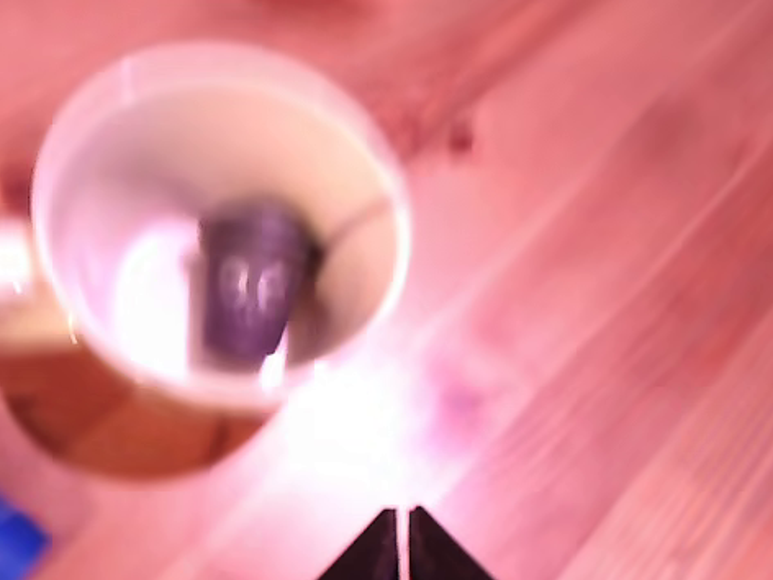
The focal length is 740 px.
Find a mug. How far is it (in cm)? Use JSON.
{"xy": [182, 130], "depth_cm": 19.0}
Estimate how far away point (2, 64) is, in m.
0.24
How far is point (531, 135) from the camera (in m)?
0.29
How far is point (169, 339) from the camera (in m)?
0.23
